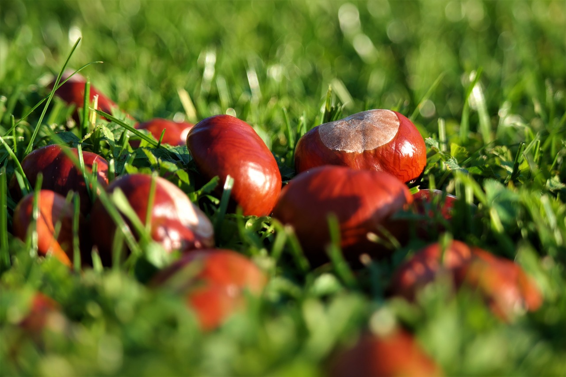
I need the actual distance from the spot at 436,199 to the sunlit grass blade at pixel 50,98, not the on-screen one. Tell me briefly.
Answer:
Somewhere around 97 mm.
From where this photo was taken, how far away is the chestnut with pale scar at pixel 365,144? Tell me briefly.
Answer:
Looks like 225 mm.
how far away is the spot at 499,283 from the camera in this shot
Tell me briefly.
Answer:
The spot at 499,283 sits about 173 mm away.
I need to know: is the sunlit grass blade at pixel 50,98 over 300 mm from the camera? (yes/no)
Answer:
no
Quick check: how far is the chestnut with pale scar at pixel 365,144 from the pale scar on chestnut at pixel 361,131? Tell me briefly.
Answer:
I'd say 4 mm.
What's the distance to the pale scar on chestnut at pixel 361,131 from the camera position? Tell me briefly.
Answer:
It's roughly 227 mm from the lens.
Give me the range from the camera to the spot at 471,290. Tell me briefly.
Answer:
174 mm, roughly.
